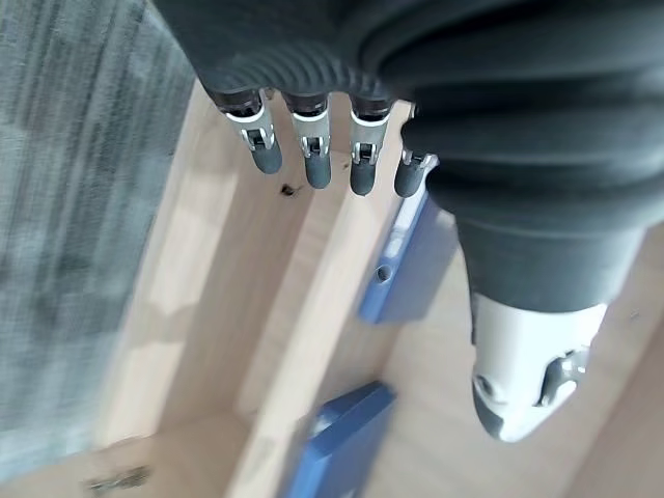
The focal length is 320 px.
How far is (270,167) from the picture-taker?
0.171 meters

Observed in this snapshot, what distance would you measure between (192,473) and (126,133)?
68.2 centimetres

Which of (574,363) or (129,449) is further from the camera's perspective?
(129,449)

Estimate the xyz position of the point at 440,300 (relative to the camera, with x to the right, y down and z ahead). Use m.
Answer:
(0.202, 0.069, 0.653)

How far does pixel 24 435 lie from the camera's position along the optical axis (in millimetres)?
604

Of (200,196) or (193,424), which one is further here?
(193,424)

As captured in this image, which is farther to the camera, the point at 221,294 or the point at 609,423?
the point at 221,294

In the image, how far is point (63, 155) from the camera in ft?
1.645

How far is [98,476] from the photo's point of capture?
2.024ft

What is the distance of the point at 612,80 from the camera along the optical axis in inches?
1.56

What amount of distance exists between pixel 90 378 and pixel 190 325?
21.2cm

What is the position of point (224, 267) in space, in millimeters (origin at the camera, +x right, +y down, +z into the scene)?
(-258, 2, 720)

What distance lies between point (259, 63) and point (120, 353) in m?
0.760

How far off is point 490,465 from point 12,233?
86.8 centimetres

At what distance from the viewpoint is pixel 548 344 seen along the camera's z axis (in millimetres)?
65

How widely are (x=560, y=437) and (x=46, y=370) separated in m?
0.903

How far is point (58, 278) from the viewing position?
21.92 inches

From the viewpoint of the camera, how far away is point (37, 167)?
484 millimetres

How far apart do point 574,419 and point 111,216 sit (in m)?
0.853

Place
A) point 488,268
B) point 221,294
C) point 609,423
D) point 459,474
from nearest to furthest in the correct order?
point 488,268
point 609,423
point 459,474
point 221,294

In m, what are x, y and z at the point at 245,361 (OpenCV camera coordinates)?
(-0.260, 0.261, 0.886)

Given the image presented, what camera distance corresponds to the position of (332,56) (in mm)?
61

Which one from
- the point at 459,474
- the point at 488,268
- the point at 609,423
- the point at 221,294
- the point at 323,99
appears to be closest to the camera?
the point at 488,268
